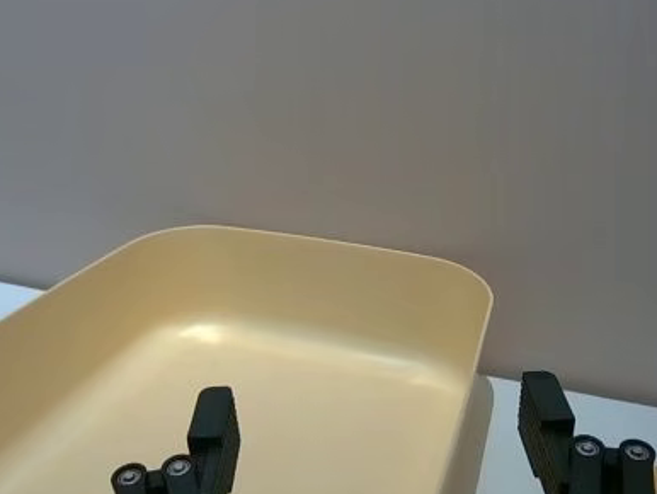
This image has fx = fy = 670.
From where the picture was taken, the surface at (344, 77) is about 41 centimetres away.
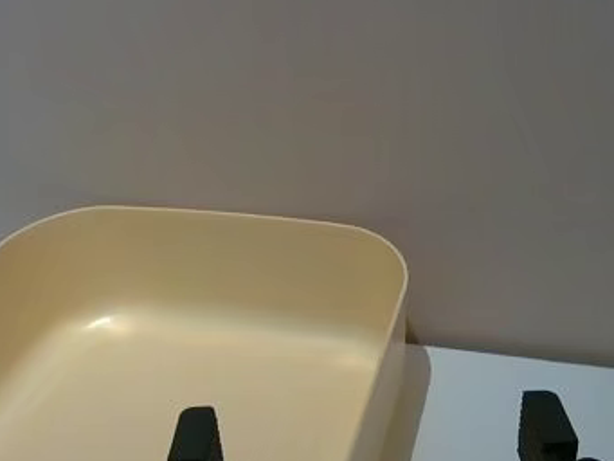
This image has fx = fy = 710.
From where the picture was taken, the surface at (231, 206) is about 42 centimetres away.
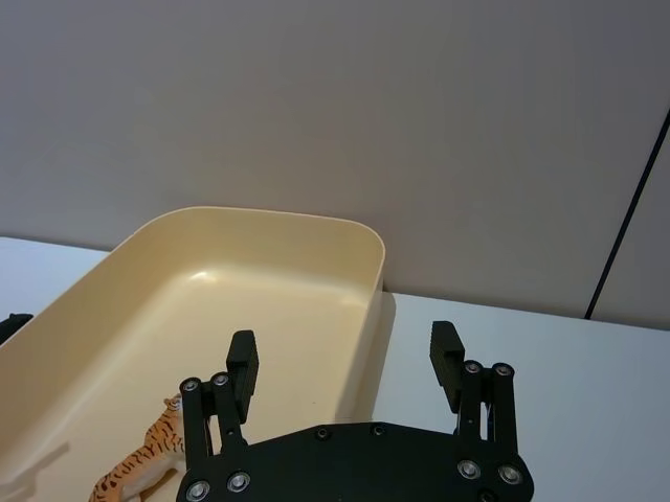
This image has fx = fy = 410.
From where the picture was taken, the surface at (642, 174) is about 29 centimetres away.
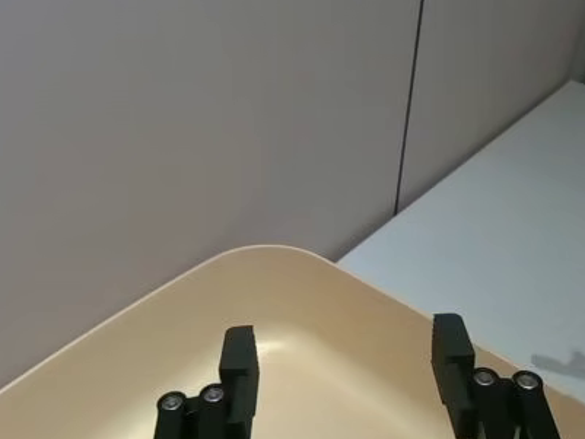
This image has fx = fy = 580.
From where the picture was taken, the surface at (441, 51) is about 49 centimetres away.
